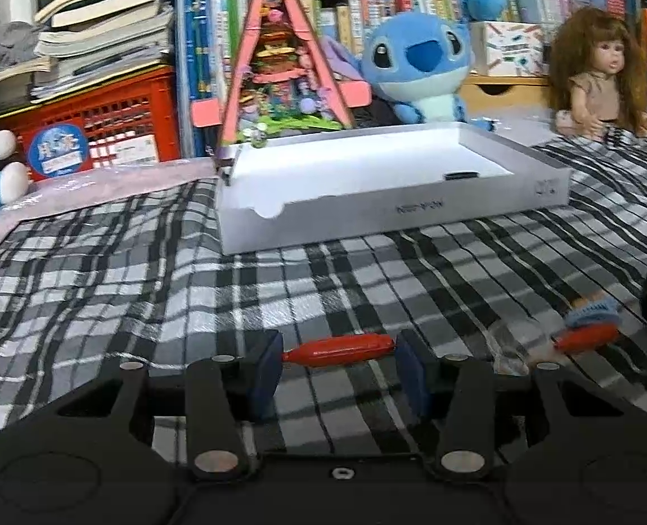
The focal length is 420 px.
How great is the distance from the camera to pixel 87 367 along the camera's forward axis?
18.5cm

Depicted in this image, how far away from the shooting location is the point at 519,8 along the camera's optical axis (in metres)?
0.602

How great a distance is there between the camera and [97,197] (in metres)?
0.441

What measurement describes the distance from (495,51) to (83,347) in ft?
2.247

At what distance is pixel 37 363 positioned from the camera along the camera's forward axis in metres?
0.195

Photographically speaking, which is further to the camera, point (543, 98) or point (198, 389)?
point (543, 98)

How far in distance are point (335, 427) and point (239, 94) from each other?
408 mm

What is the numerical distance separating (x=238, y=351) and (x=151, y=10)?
1.574 feet

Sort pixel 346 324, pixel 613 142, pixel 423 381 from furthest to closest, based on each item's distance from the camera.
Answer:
pixel 613 142 > pixel 346 324 > pixel 423 381

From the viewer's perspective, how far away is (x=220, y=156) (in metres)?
0.477

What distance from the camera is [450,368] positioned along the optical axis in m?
0.098

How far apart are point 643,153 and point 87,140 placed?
0.799 meters

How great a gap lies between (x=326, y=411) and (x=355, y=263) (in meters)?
0.122

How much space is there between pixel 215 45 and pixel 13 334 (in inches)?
18.08

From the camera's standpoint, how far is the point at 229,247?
290 millimetres

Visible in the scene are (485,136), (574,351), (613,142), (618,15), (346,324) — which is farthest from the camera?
(618,15)

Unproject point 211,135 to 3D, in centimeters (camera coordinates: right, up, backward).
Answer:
(-16.1, 17.9, -56.2)

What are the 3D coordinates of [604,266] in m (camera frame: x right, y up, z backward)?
(0.188, -0.005, -0.237)

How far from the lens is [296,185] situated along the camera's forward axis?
16.07 inches

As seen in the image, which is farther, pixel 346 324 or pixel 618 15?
pixel 618 15

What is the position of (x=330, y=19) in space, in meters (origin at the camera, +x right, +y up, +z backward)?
(0.008, 0.375, -0.574)

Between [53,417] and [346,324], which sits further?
[346,324]

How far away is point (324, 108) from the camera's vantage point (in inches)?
19.02
